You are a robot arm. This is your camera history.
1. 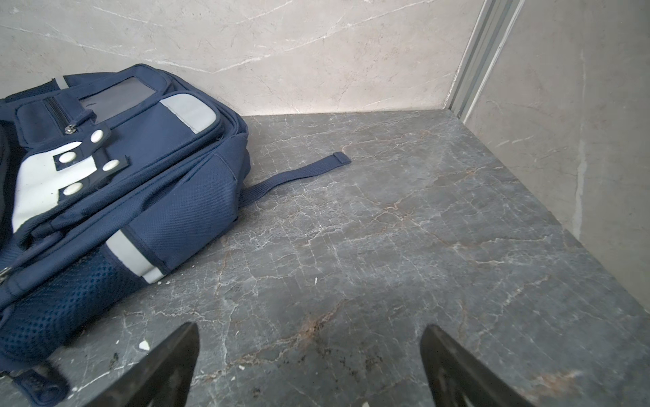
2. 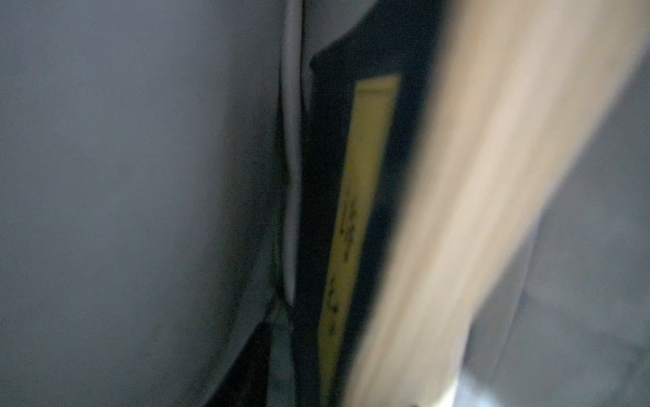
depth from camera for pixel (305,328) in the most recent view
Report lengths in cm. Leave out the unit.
9.6

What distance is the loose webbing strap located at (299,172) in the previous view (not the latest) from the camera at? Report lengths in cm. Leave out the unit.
29.3

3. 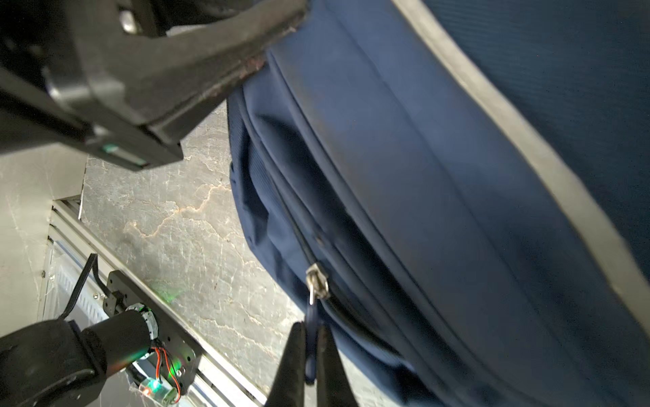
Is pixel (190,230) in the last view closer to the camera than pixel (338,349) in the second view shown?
no

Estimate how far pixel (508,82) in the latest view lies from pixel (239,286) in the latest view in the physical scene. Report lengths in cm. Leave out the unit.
27.2

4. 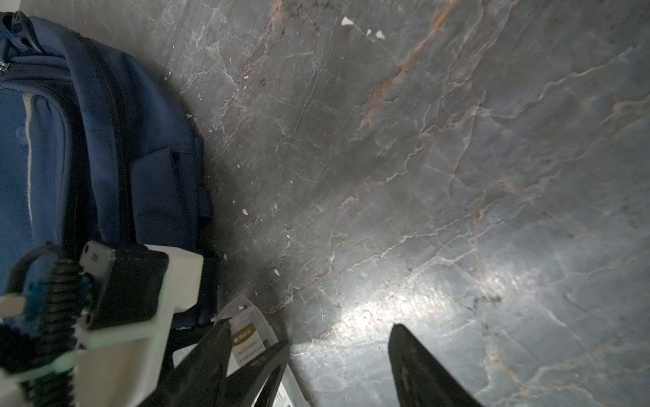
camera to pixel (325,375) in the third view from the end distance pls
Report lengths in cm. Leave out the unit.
6.5

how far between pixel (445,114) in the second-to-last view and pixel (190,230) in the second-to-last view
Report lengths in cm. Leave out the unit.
29.9

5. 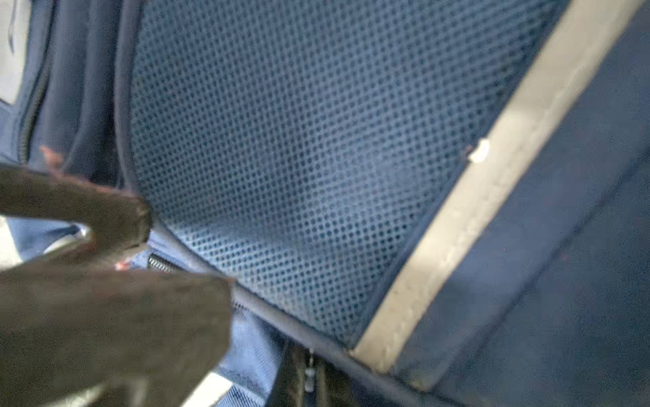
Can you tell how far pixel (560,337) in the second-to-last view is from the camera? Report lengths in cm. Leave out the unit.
12.0

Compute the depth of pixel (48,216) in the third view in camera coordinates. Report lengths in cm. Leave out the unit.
42.8

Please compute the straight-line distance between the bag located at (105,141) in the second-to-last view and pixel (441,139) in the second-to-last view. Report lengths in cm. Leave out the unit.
23.3

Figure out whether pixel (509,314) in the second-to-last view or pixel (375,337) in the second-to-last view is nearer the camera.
pixel (509,314) in the second-to-last view

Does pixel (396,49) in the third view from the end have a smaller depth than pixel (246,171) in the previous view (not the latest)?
yes

